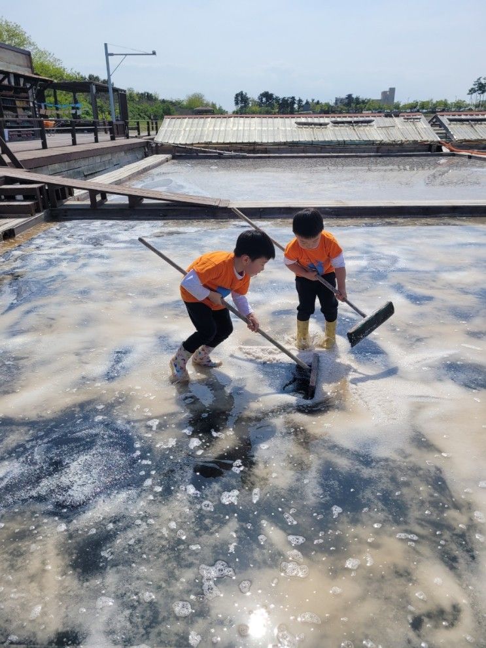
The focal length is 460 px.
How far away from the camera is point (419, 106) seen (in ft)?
220

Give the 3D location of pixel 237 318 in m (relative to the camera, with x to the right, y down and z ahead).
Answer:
(-0.06, -0.05, 4.58)

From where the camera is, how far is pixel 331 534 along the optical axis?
209 centimetres

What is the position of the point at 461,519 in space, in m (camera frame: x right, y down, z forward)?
(1.02, 0.91, 2.16)

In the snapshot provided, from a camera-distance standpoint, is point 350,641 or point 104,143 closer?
point 350,641

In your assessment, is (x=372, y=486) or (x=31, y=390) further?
(x=31, y=390)

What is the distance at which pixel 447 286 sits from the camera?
5266mm

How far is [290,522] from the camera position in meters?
2.17

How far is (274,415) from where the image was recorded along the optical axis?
118 inches

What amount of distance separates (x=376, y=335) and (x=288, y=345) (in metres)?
0.85

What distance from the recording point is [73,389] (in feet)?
10.8

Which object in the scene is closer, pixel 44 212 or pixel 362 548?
pixel 362 548

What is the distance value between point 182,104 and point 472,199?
217 feet

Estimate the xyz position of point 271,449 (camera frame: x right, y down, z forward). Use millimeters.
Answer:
(163, 729, 2676)

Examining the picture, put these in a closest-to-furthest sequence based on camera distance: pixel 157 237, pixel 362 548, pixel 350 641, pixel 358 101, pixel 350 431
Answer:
1. pixel 350 641
2. pixel 362 548
3. pixel 350 431
4. pixel 157 237
5. pixel 358 101

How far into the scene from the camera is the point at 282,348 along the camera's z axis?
332 cm

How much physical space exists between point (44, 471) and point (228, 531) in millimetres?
1085

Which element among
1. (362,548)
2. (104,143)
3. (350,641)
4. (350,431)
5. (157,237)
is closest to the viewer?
(350,641)

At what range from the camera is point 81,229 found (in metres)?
7.89

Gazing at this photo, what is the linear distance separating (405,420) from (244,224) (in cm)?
585

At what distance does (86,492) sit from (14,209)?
6943mm

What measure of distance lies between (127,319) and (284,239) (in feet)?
11.4

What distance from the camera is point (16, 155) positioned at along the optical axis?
11.3 meters
